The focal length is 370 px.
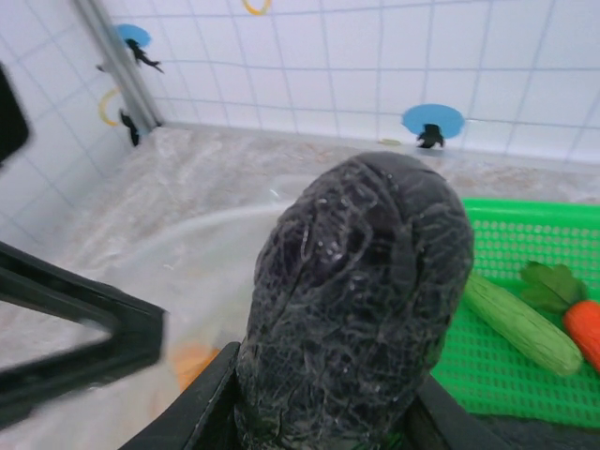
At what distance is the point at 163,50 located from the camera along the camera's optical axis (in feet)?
2.120

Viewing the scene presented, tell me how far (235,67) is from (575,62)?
1.568 ft

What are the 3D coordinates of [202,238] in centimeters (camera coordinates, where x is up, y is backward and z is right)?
(-1.8, -51.1, -14.1)

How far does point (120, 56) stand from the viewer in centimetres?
67.7

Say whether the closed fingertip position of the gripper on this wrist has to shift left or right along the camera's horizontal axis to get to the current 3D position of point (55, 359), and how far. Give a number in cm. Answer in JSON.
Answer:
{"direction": "left", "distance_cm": 6.6}

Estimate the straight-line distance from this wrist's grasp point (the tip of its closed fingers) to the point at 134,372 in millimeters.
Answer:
52

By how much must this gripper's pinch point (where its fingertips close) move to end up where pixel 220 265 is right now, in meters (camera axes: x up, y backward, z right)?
(-0.017, -0.377, -0.108)

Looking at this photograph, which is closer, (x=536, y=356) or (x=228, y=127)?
(x=536, y=356)

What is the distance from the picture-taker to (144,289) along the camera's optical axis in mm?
468

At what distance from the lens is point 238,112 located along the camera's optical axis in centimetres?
68.8

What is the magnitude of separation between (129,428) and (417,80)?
543 mm

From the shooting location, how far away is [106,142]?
2.338 ft

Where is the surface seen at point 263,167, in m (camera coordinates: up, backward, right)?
(0.094, -0.593, -0.064)

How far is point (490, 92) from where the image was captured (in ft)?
1.584

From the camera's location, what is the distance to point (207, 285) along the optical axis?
1.493 ft

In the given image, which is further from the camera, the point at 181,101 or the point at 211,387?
the point at 181,101

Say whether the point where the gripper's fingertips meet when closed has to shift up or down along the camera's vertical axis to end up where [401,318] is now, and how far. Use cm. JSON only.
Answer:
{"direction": "up", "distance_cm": 1.9}

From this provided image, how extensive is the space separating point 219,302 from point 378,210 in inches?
15.81

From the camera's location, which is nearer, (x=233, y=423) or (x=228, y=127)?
(x=233, y=423)

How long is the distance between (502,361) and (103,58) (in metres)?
0.777

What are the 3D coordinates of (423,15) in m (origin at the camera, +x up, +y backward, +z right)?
(0.259, -0.447, 0.148)

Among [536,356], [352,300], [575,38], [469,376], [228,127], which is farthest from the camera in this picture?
[228,127]

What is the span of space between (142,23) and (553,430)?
0.761 meters

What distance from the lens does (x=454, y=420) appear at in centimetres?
6.2

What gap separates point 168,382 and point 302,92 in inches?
18.25

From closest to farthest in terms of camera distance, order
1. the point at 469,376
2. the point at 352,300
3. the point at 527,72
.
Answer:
the point at 352,300, the point at 469,376, the point at 527,72

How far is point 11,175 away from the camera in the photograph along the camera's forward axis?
0.573 meters
